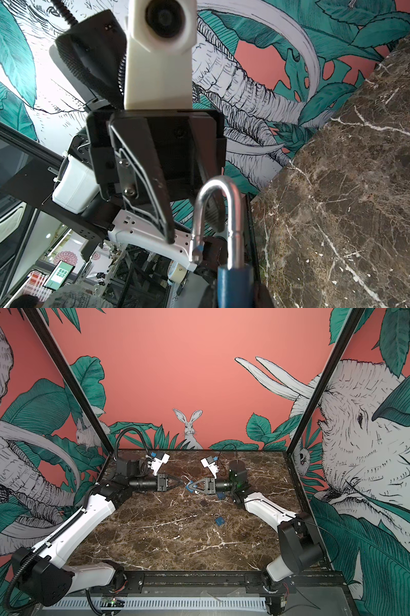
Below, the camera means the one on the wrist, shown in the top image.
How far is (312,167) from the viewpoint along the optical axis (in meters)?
0.52

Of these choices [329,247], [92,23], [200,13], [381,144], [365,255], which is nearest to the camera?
[92,23]

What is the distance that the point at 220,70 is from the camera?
61.8cm

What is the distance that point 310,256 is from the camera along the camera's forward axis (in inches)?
14.85

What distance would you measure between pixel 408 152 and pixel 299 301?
30.8 centimetres

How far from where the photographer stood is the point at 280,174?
0.64 m

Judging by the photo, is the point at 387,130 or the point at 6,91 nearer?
the point at 387,130

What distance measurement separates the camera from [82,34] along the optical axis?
0.20m

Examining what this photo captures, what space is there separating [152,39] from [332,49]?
24.07 inches

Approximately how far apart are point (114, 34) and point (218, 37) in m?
0.44

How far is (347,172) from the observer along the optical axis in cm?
41.2

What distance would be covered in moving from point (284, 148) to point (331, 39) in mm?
309

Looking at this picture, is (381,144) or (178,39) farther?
(381,144)

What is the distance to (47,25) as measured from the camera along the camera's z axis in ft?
2.06

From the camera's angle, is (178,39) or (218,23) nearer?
(178,39)

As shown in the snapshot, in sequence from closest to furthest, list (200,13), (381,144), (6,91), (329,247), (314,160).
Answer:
(329,247) → (381,144) → (314,160) → (200,13) → (6,91)

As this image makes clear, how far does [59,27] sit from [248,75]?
0.50 metres

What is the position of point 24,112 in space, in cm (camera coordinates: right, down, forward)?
(-53.5, -11.2, 73.5)

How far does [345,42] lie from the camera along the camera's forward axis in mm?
553

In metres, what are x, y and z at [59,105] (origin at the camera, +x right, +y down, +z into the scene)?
(-0.427, -0.130, 0.715)

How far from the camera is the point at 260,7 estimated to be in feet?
1.81

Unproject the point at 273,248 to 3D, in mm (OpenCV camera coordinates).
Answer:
(169, 215, 482)

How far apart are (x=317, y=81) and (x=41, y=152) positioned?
0.89 m
